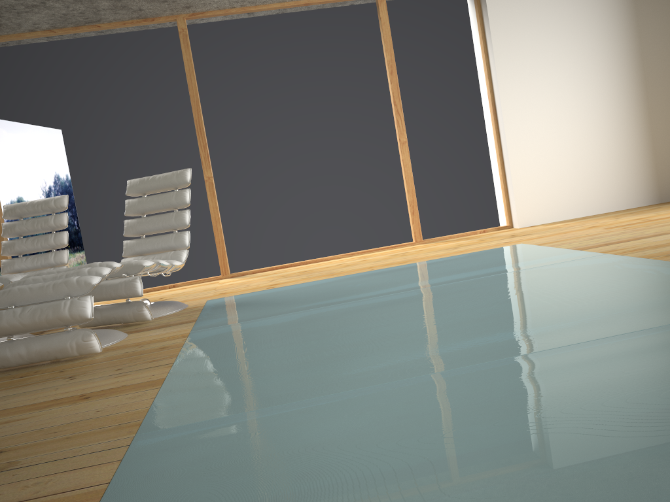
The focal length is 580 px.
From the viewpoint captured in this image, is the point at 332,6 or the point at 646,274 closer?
the point at 646,274

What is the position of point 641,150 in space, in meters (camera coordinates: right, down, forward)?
(3.07, -0.84, 5.80)

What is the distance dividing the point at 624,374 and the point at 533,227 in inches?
166

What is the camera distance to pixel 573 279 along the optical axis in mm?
2826

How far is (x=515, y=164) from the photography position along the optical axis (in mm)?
5622

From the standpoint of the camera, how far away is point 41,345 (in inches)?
110

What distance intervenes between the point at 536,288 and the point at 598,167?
353 centimetres

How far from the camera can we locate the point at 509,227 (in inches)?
227

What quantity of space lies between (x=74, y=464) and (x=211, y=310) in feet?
7.10

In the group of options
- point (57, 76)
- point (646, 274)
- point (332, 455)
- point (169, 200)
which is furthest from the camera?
point (57, 76)

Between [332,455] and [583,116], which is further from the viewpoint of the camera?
[583,116]

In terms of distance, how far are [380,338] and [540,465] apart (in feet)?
3.90

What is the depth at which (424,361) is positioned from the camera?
1906 mm

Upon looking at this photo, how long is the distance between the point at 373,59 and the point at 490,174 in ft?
5.26

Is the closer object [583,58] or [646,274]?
[646,274]

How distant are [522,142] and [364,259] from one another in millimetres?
1968

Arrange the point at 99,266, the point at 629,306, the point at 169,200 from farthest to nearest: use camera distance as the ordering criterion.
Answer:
the point at 169,200, the point at 99,266, the point at 629,306

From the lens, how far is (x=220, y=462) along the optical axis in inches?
54.4

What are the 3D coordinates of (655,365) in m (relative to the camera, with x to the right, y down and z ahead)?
(0.85, 0.35, 1.54)

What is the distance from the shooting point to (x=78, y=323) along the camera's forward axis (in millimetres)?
2831

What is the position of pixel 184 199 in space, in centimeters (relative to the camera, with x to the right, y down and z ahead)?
(-108, -24, 418)

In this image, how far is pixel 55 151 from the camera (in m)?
5.19

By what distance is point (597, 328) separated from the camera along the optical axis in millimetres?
1962
